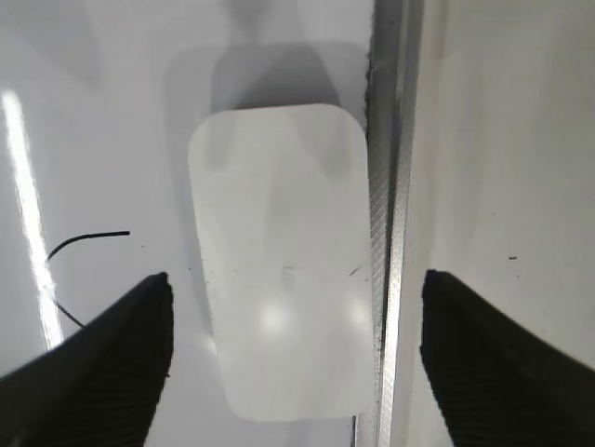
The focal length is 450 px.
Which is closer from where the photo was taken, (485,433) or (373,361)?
(485,433)

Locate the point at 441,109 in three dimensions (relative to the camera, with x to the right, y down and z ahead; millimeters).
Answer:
(57, -39, 185)

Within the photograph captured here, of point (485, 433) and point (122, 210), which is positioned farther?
point (122, 210)

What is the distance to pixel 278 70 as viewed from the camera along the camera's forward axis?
0.182 meters

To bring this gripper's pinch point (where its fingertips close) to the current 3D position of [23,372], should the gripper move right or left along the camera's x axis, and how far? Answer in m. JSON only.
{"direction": "left", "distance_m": 0.045}

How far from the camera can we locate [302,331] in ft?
0.620

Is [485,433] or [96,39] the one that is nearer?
[485,433]

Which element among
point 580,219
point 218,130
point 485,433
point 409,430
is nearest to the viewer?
point 485,433

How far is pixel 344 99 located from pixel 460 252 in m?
0.087

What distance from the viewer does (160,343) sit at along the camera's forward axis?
11.0 centimetres

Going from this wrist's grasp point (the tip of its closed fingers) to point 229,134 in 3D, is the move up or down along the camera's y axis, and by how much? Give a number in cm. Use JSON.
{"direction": "up", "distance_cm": 5.1}

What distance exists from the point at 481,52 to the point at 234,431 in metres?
0.221

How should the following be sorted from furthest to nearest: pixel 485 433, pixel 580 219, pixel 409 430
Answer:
pixel 409 430
pixel 580 219
pixel 485 433

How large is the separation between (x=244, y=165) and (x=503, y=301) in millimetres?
137

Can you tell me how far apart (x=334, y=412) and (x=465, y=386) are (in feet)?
0.382

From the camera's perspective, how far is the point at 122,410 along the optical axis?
90mm

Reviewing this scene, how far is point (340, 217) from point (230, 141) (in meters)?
0.050

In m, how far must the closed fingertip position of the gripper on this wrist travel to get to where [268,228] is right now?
0.058

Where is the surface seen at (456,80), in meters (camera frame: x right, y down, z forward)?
(0.062, -0.050, 0.181)

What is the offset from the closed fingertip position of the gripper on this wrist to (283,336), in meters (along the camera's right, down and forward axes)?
(-0.006, 0.029, 0.069)

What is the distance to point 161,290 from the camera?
4.29 inches

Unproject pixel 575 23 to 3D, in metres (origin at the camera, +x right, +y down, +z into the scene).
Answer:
(0.103, -0.068, 0.172)

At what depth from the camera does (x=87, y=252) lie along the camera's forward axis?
8.45 inches

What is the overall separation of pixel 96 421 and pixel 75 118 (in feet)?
0.488

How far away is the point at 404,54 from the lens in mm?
177

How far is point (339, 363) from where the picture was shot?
0.629ft

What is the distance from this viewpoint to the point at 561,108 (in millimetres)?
183
